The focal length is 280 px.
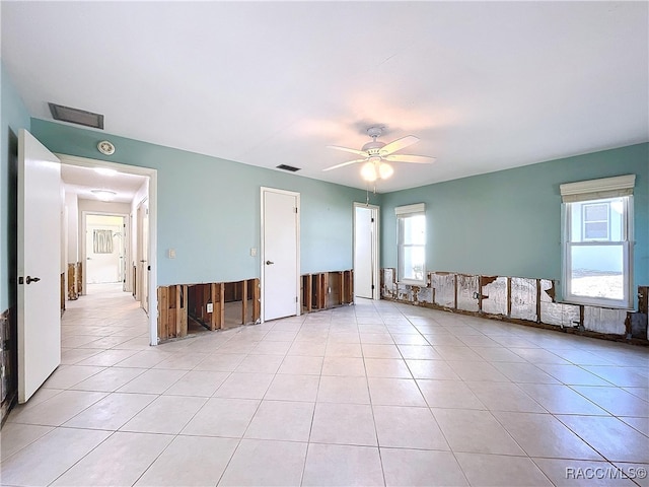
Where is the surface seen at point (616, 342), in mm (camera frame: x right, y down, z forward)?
(3653, 1239, 3506)

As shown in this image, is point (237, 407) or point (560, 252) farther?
point (560, 252)

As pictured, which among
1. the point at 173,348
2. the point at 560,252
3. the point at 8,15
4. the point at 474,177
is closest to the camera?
the point at 8,15

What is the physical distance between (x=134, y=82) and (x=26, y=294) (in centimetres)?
178

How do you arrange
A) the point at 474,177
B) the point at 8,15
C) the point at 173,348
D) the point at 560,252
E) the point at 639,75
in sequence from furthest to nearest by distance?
the point at 474,177
the point at 560,252
the point at 173,348
the point at 639,75
the point at 8,15

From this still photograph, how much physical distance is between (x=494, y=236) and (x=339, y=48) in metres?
4.17

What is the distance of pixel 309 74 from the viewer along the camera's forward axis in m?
2.01

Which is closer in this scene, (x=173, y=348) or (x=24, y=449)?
(x=24, y=449)

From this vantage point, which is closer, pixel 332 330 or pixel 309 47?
pixel 309 47

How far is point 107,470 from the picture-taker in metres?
1.47

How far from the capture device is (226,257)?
4.00 meters

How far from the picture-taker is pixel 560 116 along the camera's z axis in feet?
8.79

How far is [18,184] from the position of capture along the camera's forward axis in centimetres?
204

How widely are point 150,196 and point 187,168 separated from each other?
571mm

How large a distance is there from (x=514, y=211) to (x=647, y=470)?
3670 millimetres

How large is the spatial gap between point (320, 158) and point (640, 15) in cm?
299

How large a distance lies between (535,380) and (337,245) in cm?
363

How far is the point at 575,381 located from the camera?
8.04ft

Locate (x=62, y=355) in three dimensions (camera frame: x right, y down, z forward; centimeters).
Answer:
(-284, 121, 303)

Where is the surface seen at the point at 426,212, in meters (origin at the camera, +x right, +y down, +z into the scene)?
(2.04, -0.62, 5.61)

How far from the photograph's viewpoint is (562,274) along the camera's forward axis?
396 centimetres

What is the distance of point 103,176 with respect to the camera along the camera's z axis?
4.76 metres

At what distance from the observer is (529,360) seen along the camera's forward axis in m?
2.93
